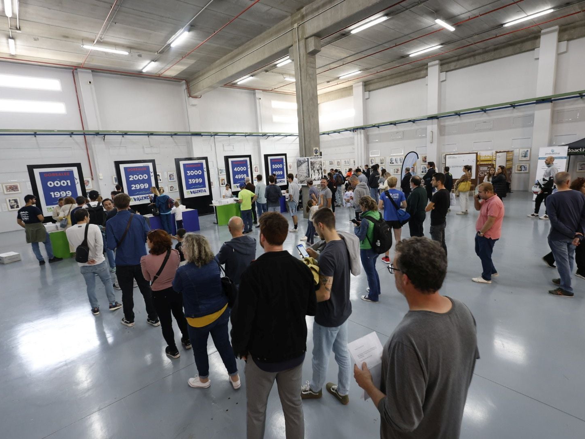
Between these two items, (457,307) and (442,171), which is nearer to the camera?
(457,307)

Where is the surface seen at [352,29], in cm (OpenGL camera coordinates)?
(189, 592, -906)

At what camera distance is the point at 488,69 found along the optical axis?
39.9 feet

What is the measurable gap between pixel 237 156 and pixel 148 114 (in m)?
4.32

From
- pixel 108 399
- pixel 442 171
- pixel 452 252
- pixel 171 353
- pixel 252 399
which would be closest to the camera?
pixel 252 399

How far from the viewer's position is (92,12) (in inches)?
289

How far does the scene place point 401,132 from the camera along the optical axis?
49.6 feet

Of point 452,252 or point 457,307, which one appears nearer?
point 457,307

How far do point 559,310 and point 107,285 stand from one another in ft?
20.2

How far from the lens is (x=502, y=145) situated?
483 inches

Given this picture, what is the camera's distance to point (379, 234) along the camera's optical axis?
3748 mm

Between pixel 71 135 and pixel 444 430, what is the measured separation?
44.7 feet

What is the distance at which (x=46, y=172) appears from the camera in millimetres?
10515

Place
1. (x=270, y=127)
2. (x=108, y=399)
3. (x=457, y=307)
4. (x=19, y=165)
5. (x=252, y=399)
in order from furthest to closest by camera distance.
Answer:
(x=270, y=127) > (x=19, y=165) > (x=108, y=399) > (x=252, y=399) > (x=457, y=307)

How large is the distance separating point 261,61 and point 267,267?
32.5 feet

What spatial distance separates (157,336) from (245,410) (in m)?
1.80

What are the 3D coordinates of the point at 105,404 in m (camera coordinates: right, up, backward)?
(-1.71, -1.69, -2.68)

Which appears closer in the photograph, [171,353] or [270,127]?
[171,353]

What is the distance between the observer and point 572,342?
301cm

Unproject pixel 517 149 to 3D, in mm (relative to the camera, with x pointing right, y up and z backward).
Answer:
(9333, 2904, -11933)

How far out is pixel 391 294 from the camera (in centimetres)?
434

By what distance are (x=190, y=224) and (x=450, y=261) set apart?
7506 mm

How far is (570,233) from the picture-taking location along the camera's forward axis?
12.1 ft
